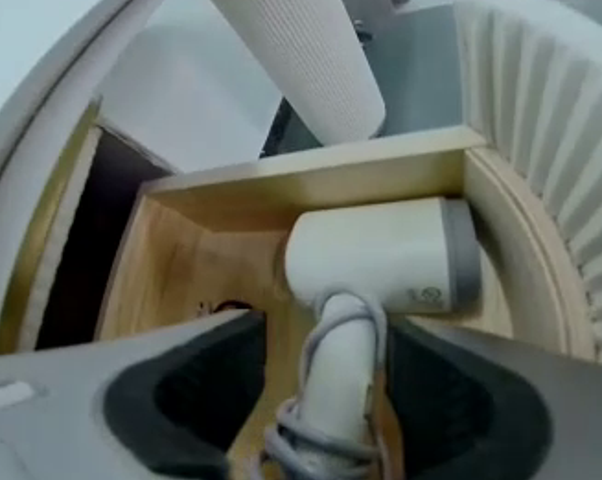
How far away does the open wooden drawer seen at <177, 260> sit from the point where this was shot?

28.3cm.

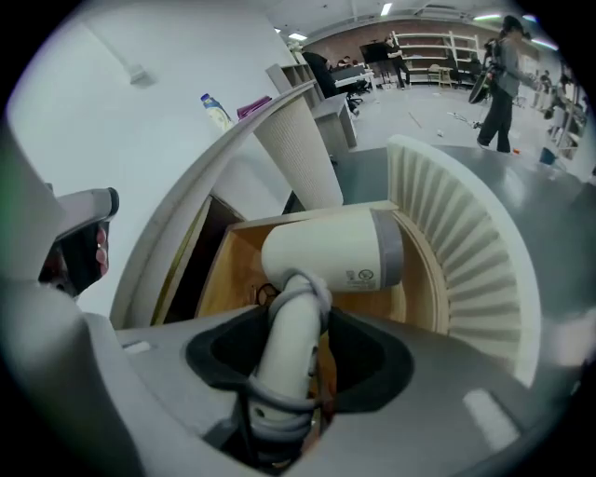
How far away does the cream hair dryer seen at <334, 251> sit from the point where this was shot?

9.4cm.

